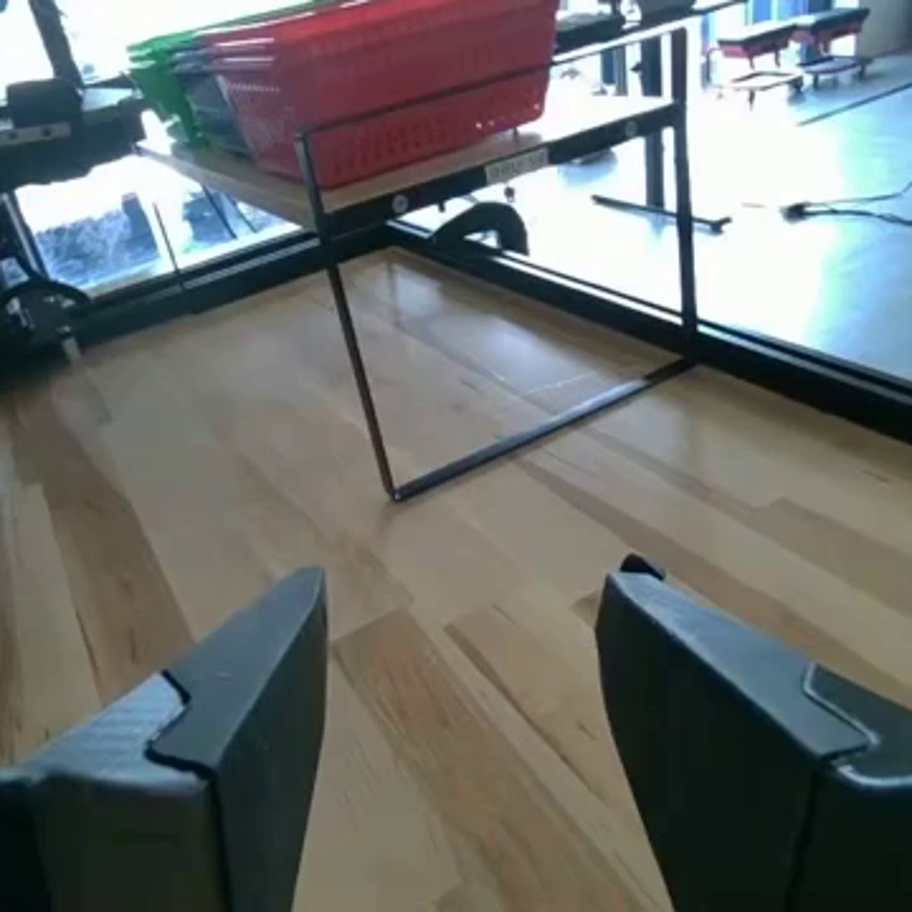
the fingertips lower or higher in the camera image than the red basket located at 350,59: lower
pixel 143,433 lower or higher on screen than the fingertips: higher
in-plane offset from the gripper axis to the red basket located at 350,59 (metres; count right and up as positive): -0.028, 0.091
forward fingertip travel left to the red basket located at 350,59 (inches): 11.3
